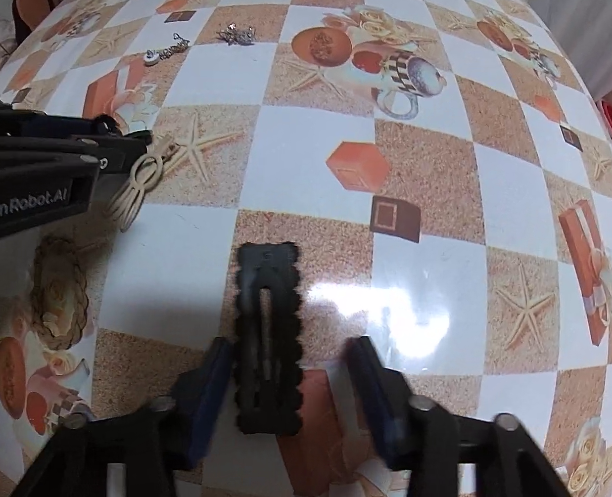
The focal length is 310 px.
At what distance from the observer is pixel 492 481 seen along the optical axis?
0.05 meters

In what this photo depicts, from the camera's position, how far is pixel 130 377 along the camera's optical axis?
0.12 m

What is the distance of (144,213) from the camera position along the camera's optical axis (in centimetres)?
13.9

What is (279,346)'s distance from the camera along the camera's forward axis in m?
0.12

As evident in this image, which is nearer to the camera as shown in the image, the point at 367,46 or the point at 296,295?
the point at 296,295

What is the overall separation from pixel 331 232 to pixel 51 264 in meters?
0.16

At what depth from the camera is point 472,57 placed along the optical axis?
7.52 inches

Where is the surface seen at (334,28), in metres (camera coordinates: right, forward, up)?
(0.024, 0.188, 0.168)

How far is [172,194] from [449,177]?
147 millimetres

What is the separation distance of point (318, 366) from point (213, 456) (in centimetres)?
6.4

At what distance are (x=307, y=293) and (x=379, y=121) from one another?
0.346ft

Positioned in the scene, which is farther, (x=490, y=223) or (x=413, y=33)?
(x=413, y=33)

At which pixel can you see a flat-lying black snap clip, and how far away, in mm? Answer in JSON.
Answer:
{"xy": [269, 337], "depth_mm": 119}

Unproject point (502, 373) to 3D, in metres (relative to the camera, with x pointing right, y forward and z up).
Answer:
(0.102, 0.123, -0.062)

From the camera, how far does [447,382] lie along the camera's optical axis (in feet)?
0.40

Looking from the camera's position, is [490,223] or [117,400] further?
[490,223]

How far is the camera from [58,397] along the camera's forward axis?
10.8 cm

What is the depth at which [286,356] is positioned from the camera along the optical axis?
4.62 inches
